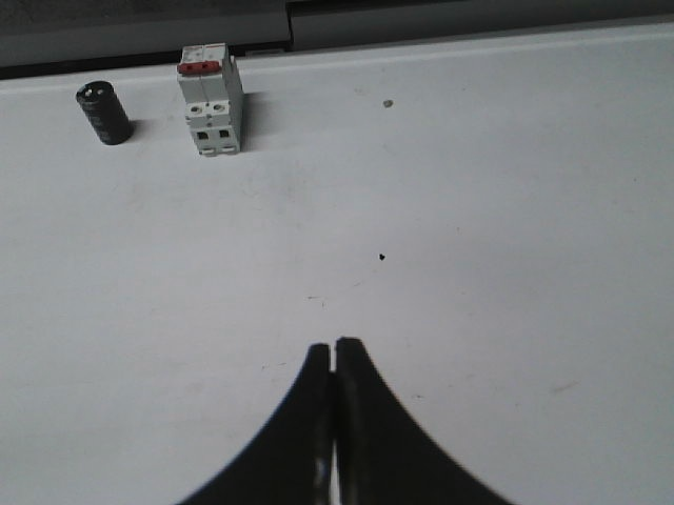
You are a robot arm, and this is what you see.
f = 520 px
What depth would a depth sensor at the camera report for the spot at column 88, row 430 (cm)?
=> About 30.8 centimeters
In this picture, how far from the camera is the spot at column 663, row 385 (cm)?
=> About 30.0 centimeters
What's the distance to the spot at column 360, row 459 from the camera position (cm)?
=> About 7.1 centimeters
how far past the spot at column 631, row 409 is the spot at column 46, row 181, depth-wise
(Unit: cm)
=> About 14.6 centimeters
